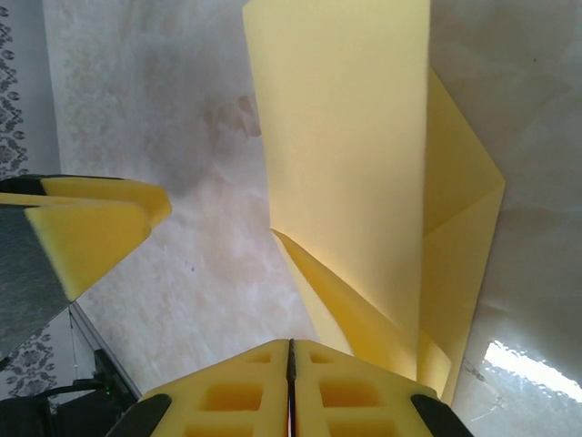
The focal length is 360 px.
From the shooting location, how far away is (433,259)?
4.40 inches

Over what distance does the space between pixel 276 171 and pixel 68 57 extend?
0.41 metres

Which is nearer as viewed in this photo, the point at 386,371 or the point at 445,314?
the point at 386,371

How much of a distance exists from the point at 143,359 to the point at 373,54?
354mm

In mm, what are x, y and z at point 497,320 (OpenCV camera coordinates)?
(59, 28, 102)

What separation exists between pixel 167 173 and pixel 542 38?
22.7 cm

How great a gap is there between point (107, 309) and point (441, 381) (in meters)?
0.43

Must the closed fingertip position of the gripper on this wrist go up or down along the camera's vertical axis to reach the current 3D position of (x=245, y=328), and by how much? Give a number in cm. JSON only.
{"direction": "down", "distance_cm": 2.5}

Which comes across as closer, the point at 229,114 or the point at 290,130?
the point at 290,130

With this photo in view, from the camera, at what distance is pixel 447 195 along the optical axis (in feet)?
0.35

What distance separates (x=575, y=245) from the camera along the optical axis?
86 millimetres

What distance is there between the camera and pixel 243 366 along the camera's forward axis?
74 millimetres

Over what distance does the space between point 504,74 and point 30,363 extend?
2.630 ft

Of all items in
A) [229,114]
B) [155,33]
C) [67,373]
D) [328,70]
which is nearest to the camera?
[328,70]

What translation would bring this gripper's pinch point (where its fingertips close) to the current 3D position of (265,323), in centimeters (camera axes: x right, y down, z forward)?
(-1.4, 1.8, 9.5)

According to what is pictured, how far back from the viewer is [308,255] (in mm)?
155

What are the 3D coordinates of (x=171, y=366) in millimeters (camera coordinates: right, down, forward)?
(-101, 122, 300)

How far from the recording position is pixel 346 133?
0.429ft

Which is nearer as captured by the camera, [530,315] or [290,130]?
[530,315]

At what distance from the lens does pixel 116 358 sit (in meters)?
0.44

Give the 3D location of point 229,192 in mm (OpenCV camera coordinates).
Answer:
(-34, -17, 198)

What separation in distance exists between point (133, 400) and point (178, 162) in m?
0.31

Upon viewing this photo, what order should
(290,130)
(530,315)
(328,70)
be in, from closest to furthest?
1. (530,315)
2. (328,70)
3. (290,130)

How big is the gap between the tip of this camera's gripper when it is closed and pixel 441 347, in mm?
52

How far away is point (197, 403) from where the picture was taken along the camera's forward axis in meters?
0.06

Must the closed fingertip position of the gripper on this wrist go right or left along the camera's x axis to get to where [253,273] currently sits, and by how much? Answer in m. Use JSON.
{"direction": "left", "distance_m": 0.021}

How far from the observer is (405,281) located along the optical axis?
0.12 meters
